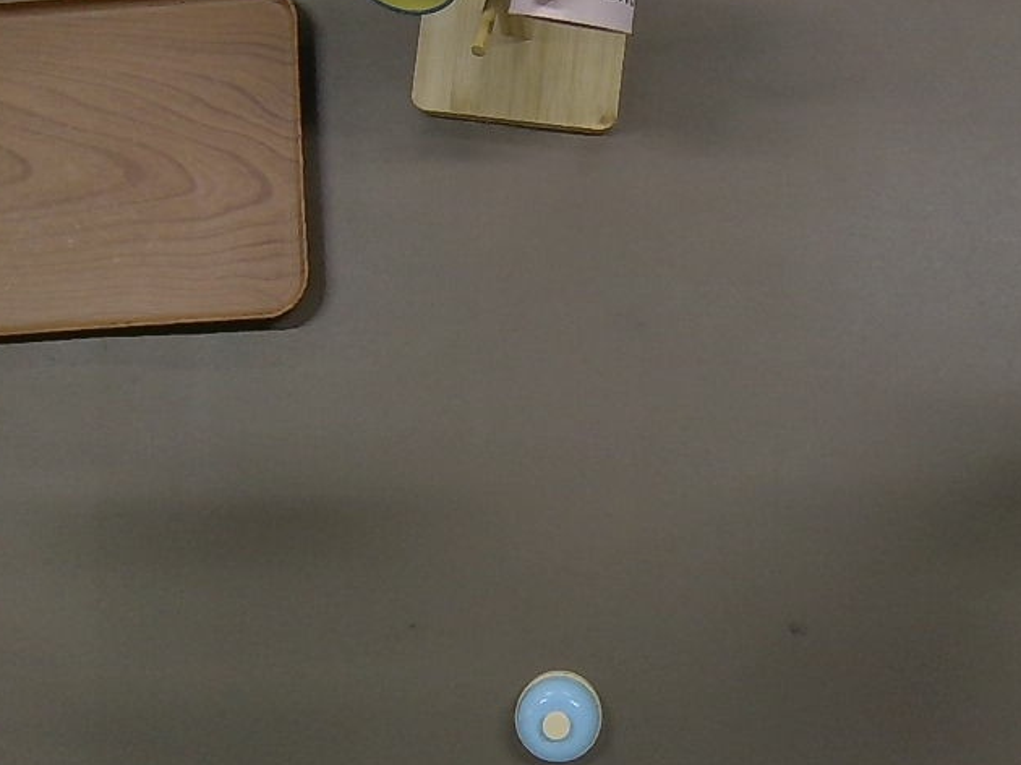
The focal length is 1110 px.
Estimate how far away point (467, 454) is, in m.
0.846
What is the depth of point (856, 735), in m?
0.832
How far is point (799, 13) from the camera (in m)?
0.881
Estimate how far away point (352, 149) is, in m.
0.872
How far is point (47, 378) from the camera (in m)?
0.845
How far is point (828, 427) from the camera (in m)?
0.849
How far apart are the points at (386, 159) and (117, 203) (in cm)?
20.7
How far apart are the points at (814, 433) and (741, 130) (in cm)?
24.5
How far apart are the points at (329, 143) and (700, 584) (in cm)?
44.7
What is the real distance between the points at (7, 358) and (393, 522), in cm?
32.1
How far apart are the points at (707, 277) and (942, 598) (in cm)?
30.2
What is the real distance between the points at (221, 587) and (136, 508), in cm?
8.8
